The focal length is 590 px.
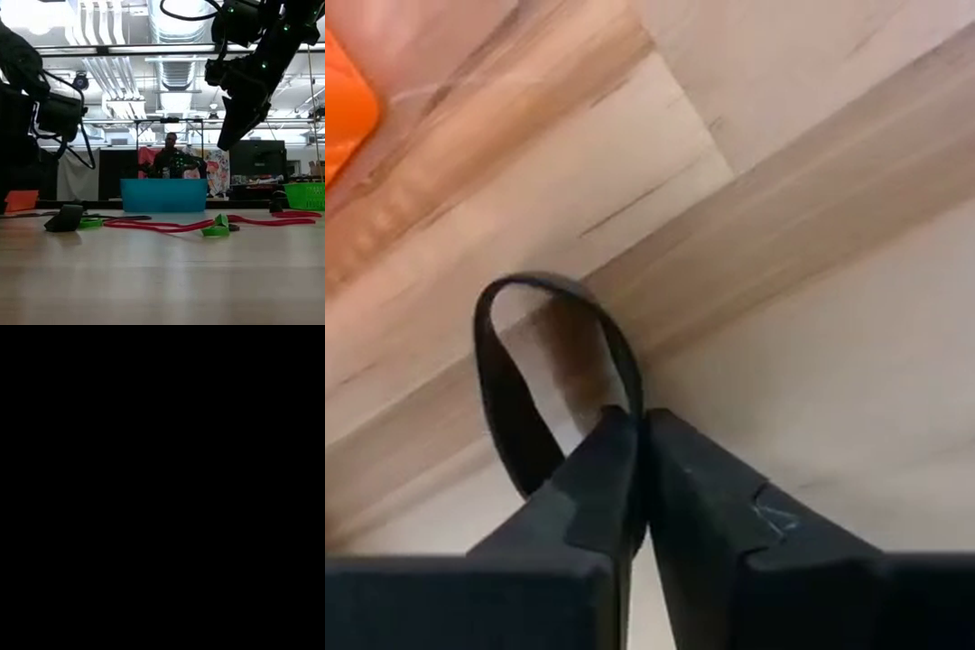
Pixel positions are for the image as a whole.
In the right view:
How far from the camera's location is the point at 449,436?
0.433 ft

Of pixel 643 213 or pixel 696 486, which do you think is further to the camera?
pixel 643 213

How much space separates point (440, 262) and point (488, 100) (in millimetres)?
35

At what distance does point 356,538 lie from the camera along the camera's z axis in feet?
0.492

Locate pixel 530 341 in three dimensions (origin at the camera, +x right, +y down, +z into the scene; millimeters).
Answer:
(-25, 4, 120)

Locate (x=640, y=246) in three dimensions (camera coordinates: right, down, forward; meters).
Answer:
(-0.002, -0.014, 0.109)

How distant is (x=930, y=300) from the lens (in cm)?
9.8

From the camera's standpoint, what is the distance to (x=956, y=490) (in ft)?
0.345

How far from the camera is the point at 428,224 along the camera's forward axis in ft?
0.391

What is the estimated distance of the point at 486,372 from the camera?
0.391 ft

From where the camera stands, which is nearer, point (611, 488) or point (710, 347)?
point (611, 488)

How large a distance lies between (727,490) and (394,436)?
96 millimetres

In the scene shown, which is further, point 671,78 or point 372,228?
point 372,228

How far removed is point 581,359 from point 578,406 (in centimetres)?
1.0

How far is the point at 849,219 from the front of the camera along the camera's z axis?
3.87 inches

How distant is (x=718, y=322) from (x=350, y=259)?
0.083 m

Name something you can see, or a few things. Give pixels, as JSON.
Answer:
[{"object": "black rubber band", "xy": [528, 371]}]

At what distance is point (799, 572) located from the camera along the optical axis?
0.047 metres
